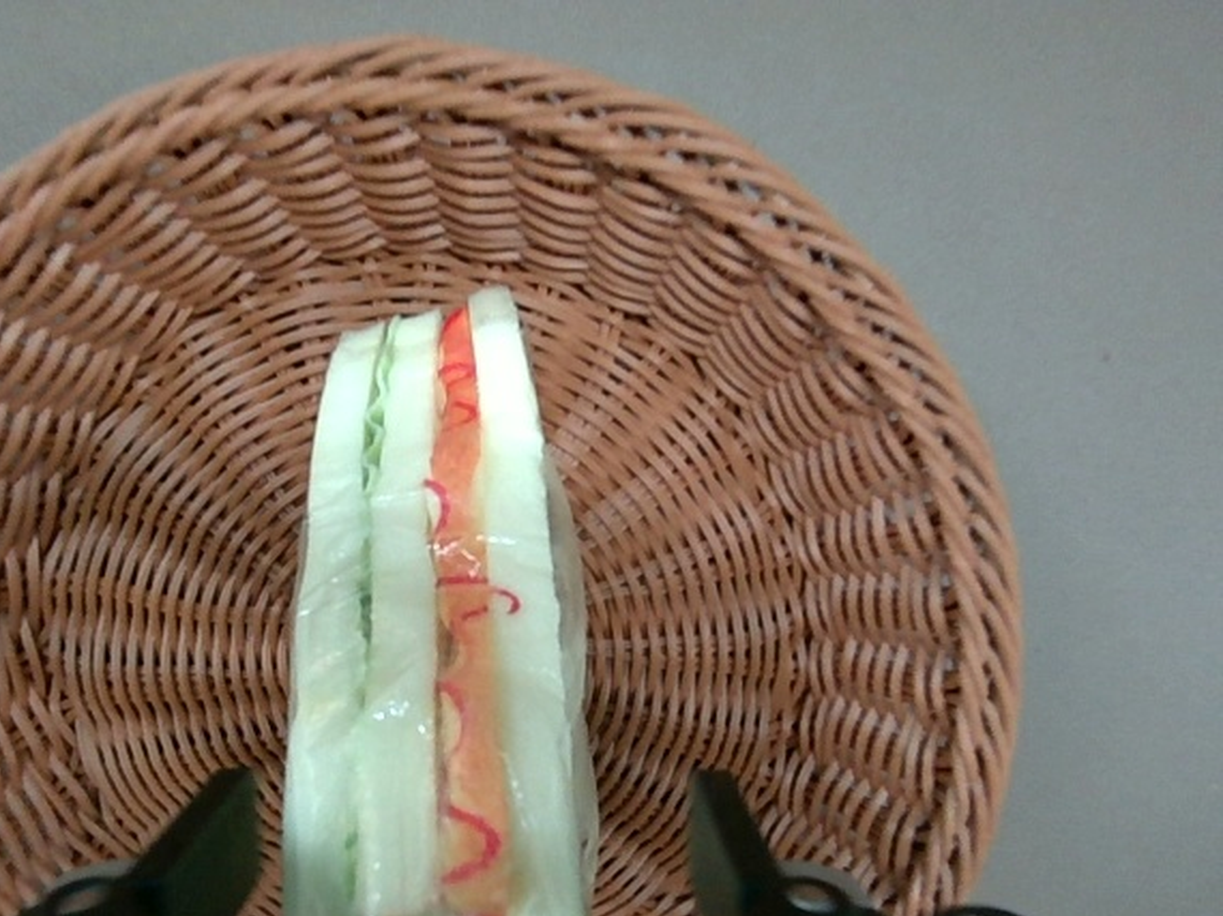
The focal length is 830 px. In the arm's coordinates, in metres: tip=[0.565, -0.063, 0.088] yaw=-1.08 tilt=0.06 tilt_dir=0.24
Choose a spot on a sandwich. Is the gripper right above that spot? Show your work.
Sandwich: pixel (440, 687)
Going straight down, the gripper lands at: (480, 792)
Error right in the image ≈ -0.005 m
Error up in the image ≈ 0.027 m
Image right, in the arm's axes = (cos(yaw), sin(yaw)) = (cos(-1.08), sin(-1.08)) = (0.471, -0.882)
Image up, in the arm's axes = (-sin(yaw), cos(yaw)) = (0.882, 0.471)
Move = error right × image right + error up × image up = -0.005 × (0.471, -0.882) + 0.027 × (0.882, 0.471) = (0.021, 0.017) m
Goal = tip + move = (0.565, -0.063) + (0.021, 0.017) = (0.586, -0.046) m
Length of the move = √(0.021² + 0.017²) = 0.027 m
Lined up (within 0.02 m)? 0.027 ≥ 0.02, so no
